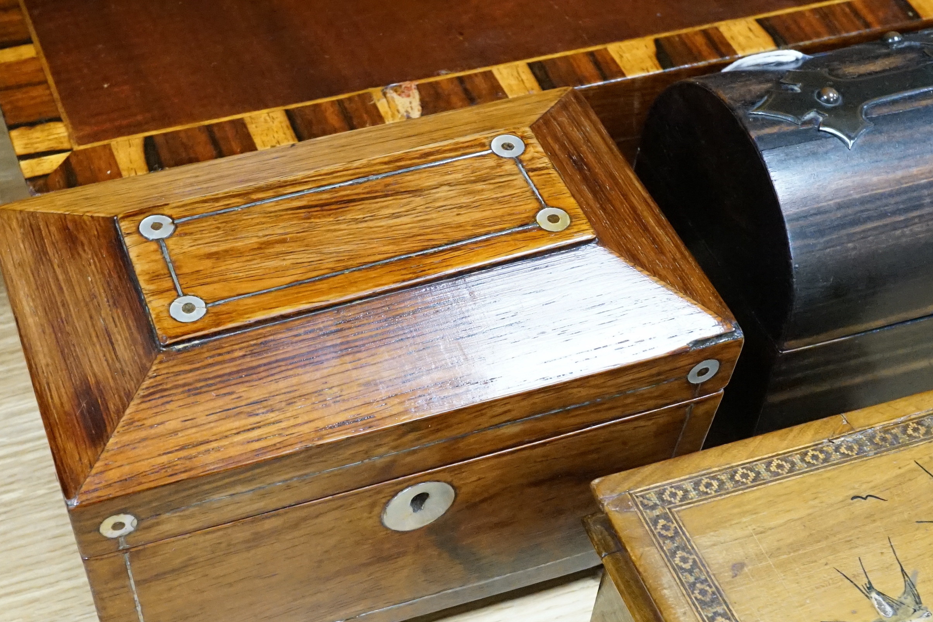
Query: Can you tell how far the mahogany box @ [350, 378] is from the camera in cm?
Result: 62.0 centimeters
Query: The surface at [135, 106] is further than the surface at [89, 427] by how much in cm?
Result: 10.5 centimeters
Query: I'd like the distance from the camera to the surface at [627, 312]. Measure in cm.
Result: 63.7 centimeters
Query: What distance separates the surface at [42, 302] from the camera in cm?
Result: 63.6 centimeters
Query: Please determine how far apart the surface at [135, 106] and the mahogany box @ [350, 378] are. Measure in cm.
Result: 15.6 centimeters
